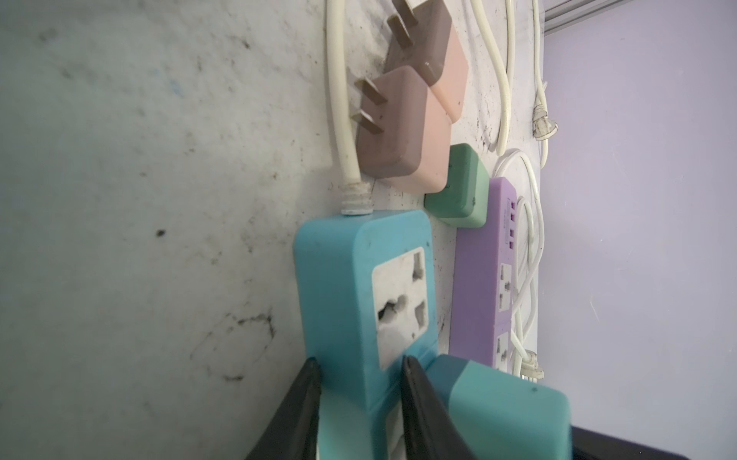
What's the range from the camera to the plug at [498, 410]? Maybe 8.2 cm.
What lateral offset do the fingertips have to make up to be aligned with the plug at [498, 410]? Something like 4.4 cm right.
